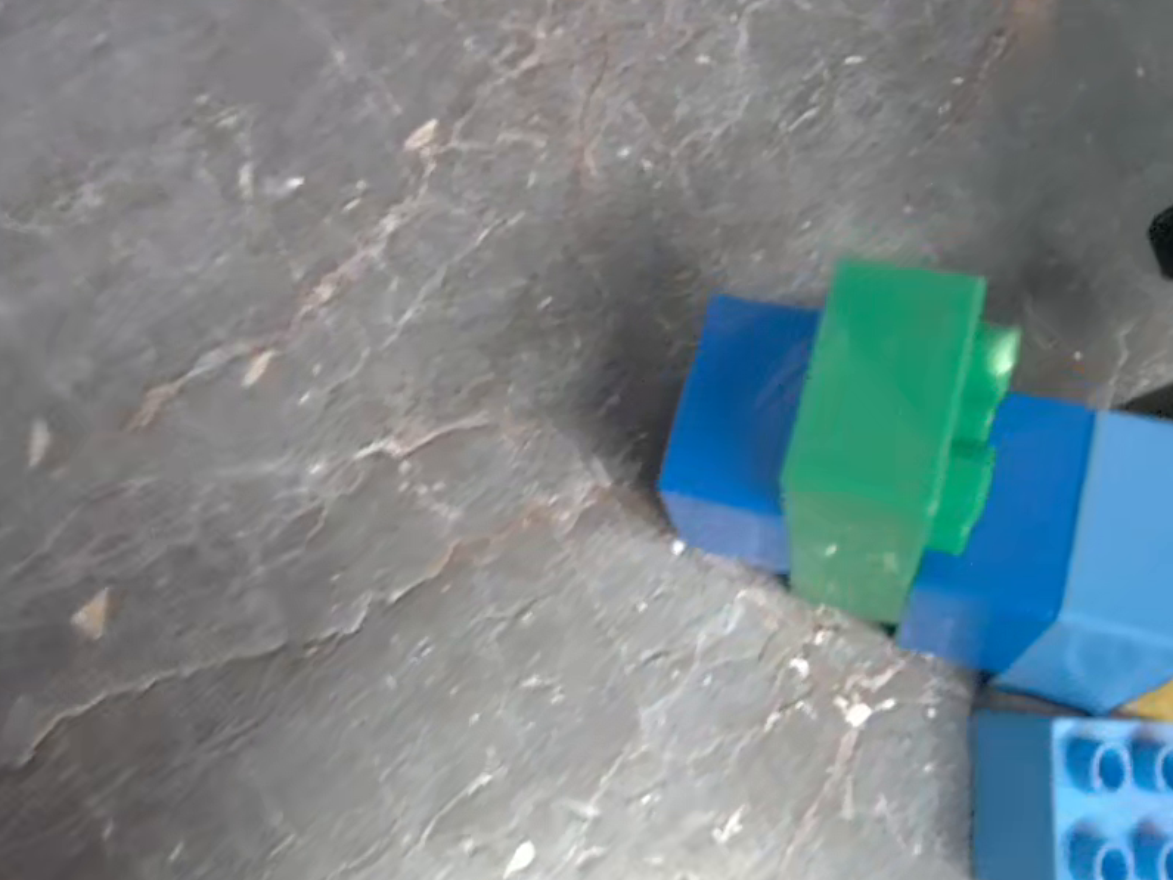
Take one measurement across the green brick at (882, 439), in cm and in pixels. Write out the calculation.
Physical size ≈ 2.9 cm
Edge pixels: (796, 419), (991, 465)
Apparent size = √((991 − 796)² + (465 − 419)²) = 200 px
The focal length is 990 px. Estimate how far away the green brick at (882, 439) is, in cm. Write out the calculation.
Distance from the camera = focal length × physical size ÷ apparent size = 990 × 2.9 ÷ 200 = 14.4 cm
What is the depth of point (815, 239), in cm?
19.5
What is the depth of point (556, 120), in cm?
17.7
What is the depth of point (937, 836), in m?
0.191
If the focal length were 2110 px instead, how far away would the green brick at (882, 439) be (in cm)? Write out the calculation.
Distance from the camera = focal length × physical size ÷ apparent size = 2110 × 2.9 ÷ 200 = 30.6 cm
